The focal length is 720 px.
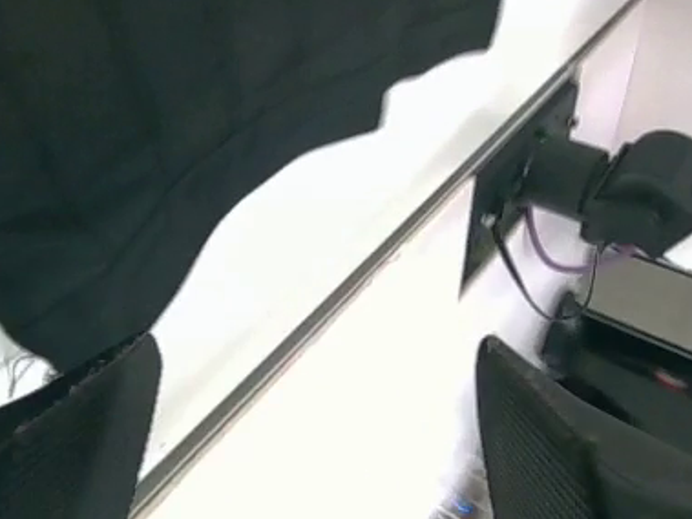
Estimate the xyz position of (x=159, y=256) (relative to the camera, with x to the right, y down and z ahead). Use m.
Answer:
(-0.067, -0.001, 0.256)

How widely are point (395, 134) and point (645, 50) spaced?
0.511 m

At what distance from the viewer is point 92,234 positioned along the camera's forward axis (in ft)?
0.747

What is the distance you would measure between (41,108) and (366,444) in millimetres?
404

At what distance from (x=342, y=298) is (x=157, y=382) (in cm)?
28.1

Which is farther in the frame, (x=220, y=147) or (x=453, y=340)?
(x=453, y=340)

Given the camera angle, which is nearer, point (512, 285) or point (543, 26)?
point (543, 26)

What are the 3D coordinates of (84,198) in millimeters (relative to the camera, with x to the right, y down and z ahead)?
(-82, -19, 225)

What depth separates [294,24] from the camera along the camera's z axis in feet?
0.948

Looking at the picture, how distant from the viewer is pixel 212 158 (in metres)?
0.274

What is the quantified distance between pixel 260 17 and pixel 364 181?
142 millimetres

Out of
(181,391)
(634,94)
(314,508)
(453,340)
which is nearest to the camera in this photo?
(181,391)

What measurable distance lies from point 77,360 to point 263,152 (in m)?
0.117

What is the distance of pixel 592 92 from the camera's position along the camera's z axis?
710 mm

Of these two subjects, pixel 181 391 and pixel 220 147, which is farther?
pixel 181 391

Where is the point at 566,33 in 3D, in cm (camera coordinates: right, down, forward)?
(18.3, -18.7, 59.6)

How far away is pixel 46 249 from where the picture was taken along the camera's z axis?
215 mm

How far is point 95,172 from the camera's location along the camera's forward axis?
0.227 m

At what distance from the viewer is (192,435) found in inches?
13.81

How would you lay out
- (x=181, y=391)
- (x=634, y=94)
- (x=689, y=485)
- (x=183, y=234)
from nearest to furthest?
(x=689, y=485)
(x=183, y=234)
(x=181, y=391)
(x=634, y=94)

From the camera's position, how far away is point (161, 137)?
24.8 centimetres

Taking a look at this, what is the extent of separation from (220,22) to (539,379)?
187mm

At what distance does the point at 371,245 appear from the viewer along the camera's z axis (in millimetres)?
439
